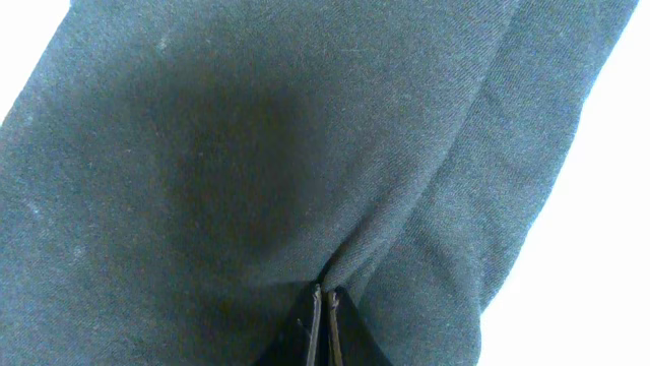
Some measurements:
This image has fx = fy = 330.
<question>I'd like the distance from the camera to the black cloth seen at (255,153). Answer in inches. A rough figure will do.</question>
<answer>Roughly 4 inches</answer>
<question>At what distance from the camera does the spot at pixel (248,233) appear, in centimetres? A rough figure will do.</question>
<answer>Roughly 10 centimetres</answer>
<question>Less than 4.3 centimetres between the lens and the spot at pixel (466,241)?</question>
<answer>No</answer>
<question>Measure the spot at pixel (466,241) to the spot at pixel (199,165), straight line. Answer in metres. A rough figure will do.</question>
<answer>Roughly 0.08 metres</answer>
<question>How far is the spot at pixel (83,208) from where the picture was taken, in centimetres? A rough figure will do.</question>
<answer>Roughly 10 centimetres</answer>
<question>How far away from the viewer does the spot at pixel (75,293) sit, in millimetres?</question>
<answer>Roughly 103 millimetres</answer>
